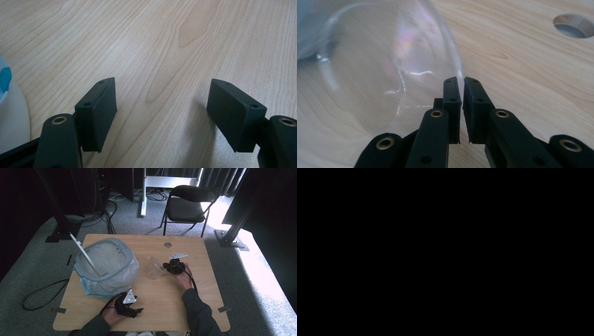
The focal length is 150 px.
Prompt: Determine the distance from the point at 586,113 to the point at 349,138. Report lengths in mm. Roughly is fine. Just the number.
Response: 214

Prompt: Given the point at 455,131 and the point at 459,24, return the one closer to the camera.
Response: point at 455,131

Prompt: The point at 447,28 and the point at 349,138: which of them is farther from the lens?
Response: point at 447,28

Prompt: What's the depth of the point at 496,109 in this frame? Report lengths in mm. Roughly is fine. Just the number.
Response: 77

